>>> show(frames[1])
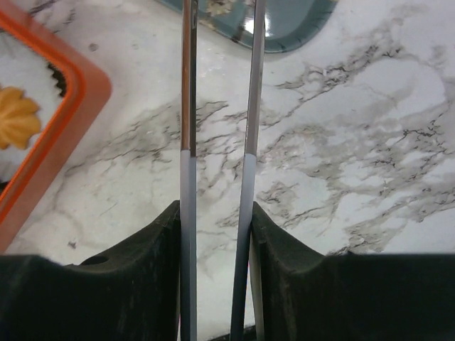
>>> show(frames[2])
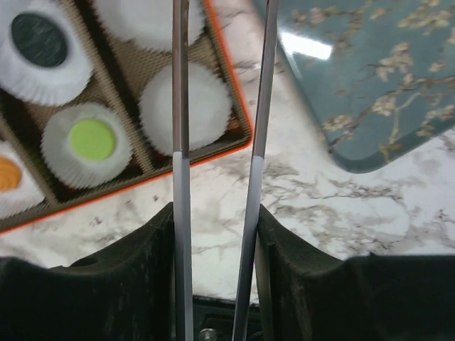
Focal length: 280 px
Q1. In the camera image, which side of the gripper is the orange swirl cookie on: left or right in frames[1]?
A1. Left

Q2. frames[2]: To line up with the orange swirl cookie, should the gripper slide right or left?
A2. Left

